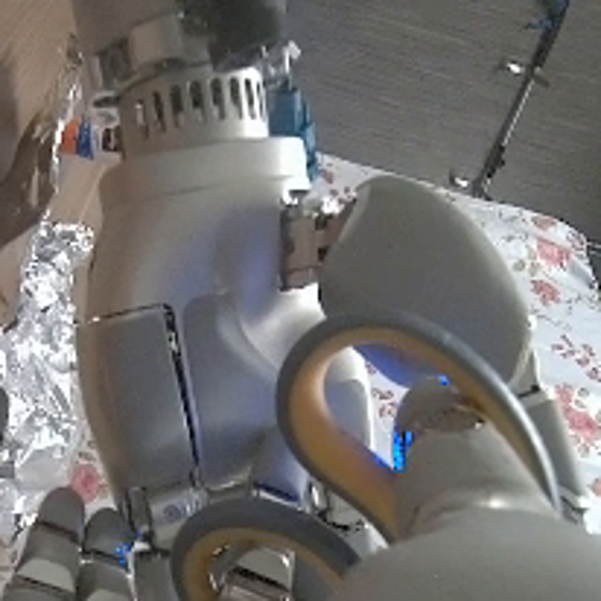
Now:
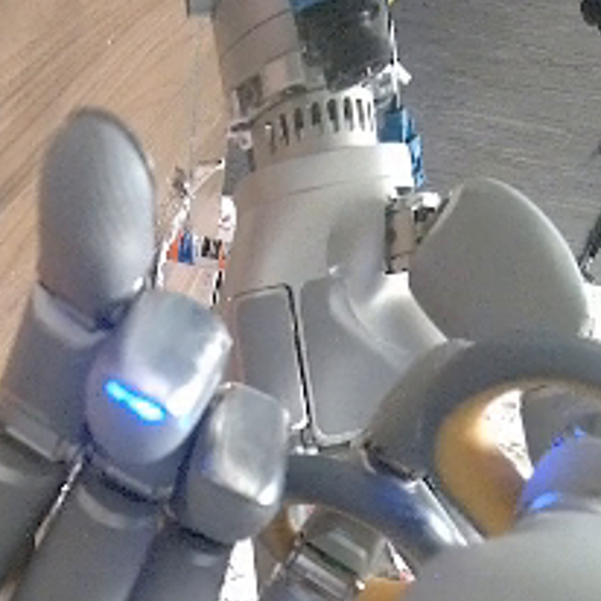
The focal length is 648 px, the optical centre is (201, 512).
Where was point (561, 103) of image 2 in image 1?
[466, 13]
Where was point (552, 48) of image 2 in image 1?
out of view
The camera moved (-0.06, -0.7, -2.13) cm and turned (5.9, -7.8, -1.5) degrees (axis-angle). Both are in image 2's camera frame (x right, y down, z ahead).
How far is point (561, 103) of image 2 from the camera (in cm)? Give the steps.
Same point in image 1: (466, 13)
Lens distortion: small, but non-square pixels can throw off triangulation
Estimated depth ≈ 166.4 cm
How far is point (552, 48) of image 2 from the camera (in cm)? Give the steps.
Same point in image 1: out of view, so can't triangulate
Estimated depth ≈ 159.2 cm
